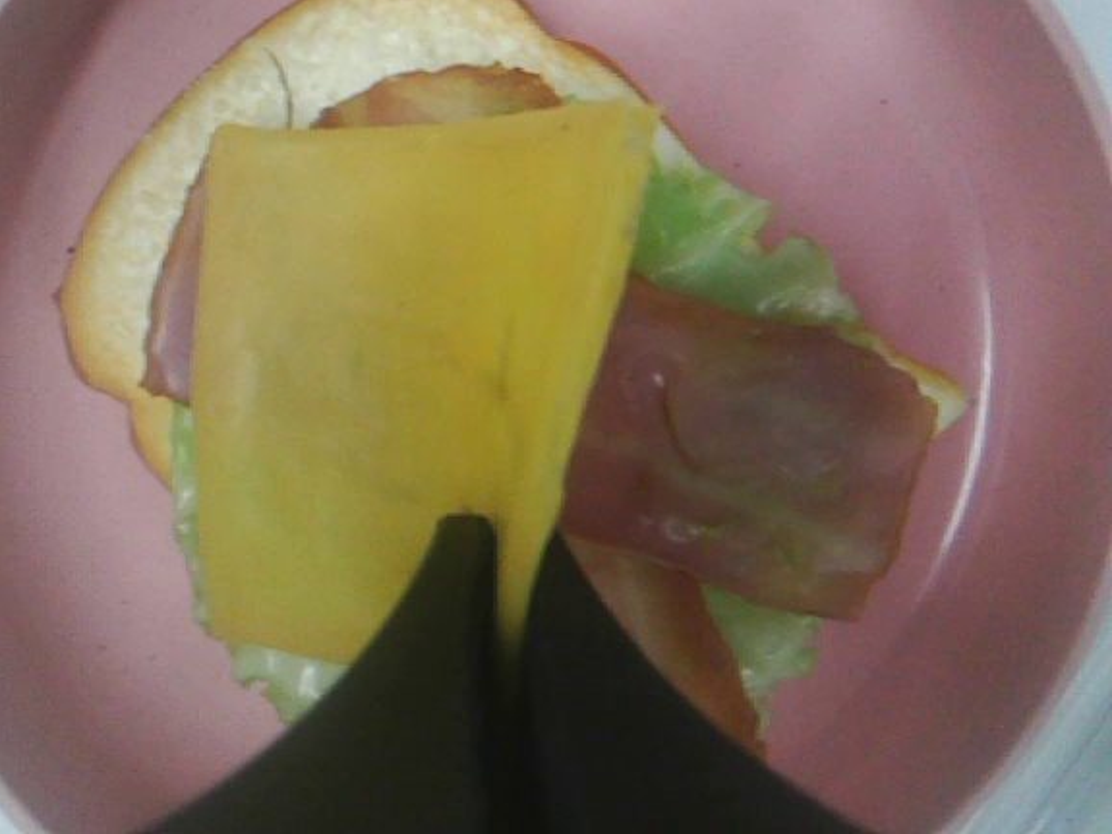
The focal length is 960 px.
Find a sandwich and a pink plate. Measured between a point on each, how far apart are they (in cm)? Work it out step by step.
Sandwich: pixel (412, 271), depth ~ 13.0 cm
Pink plate: pixel (844, 55), depth ~ 17.6 cm
Offset across the image ~ 8.5 cm
Depth offset = 17.6 - 13.0 = 4.6 cm
Total distance = sqrt(offset across the image**2 + depth offset**2) = sqrt(8.5**2 + 4.6**2) = 9.7 cm
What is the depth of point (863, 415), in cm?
15.7
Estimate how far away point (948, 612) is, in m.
0.178
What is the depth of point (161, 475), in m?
0.155
